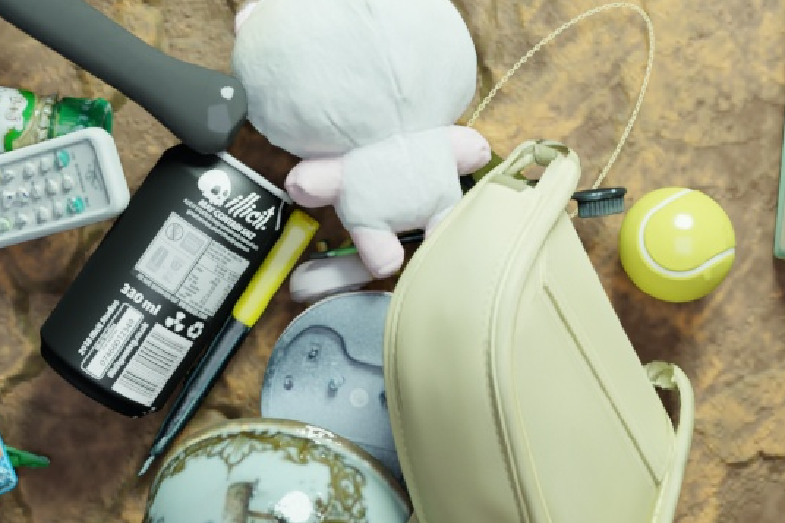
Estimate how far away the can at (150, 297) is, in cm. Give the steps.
Edge pixels: (245, 165), (84, 394)
Physical span ≈ 15.4 cm
Span in the image = √((245 - 84)² + (394 - 165)²) = 280 px
Focal length ≈ 1340 px
Distance from the camera = focal length × physical span / span in the image = 1340 × 15.4 / 280 = 73.7 cm
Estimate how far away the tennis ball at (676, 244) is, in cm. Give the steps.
Edge pixels: (617, 244), (735, 244)
Physical span ≈ 6.7 cm
Span in the image = 735 - 617 = 118 px
Distance from the camera = focal length × physical span / span in the image = 1340 × 6.7 / 118 = 76.1 cm
